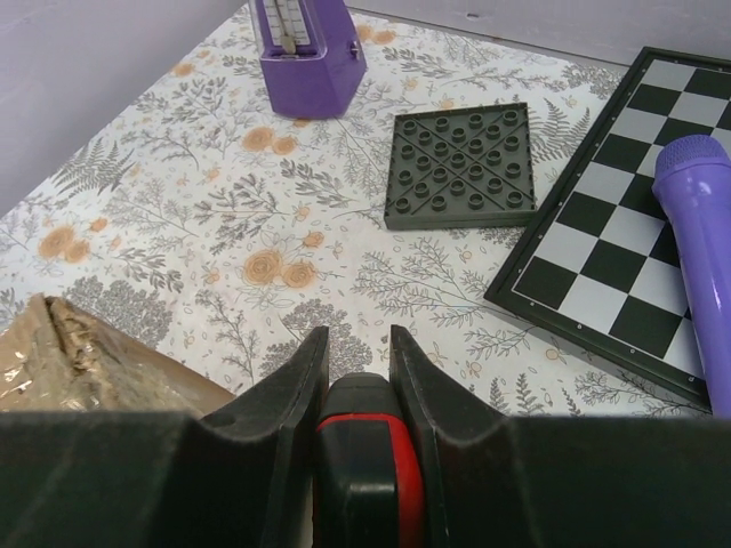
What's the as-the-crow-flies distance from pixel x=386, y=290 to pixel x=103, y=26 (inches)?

21.7 inches

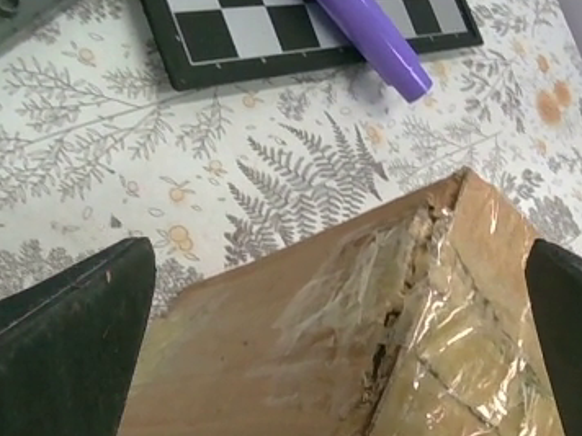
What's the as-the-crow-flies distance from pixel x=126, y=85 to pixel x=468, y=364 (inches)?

11.2 inches

